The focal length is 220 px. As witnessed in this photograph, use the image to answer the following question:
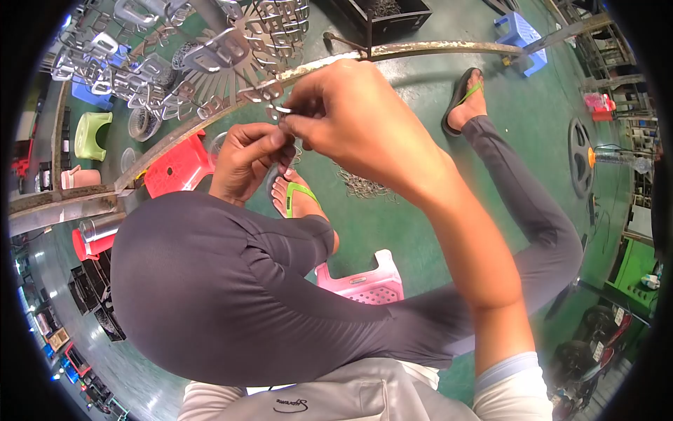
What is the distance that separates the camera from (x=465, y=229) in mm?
151

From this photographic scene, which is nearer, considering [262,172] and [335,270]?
[262,172]

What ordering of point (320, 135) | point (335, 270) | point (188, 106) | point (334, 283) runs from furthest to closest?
point (335, 270), point (334, 283), point (188, 106), point (320, 135)

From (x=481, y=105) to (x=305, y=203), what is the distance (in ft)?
1.909

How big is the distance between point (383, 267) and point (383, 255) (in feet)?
0.235

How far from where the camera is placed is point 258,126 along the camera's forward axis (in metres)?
0.231

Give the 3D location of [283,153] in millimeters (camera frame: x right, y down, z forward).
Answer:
(-68, -66, 248)

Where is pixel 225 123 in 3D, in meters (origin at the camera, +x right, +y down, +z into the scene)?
(-0.342, -0.254, 0.543)

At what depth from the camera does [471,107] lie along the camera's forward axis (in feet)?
1.630

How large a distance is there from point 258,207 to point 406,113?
0.514 m

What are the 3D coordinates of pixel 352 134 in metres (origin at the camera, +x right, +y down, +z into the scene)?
(0.008, -0.048, 0.134)

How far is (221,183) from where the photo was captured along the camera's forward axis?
23.7 centimetres

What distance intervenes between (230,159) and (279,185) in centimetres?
32.2

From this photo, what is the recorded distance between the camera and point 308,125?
0.161m

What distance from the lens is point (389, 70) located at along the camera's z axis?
54.2 cm

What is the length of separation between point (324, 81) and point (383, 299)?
502mm

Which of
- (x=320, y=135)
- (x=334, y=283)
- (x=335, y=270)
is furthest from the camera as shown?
(x=335, y=270)

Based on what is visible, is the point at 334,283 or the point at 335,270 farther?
the point at 335,270

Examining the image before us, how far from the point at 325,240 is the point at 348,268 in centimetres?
20.9

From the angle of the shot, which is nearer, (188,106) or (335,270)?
(188,106)

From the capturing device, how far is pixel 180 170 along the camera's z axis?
0.460 m

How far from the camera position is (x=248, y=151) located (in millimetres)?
219

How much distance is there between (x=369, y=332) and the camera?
0.322 meters
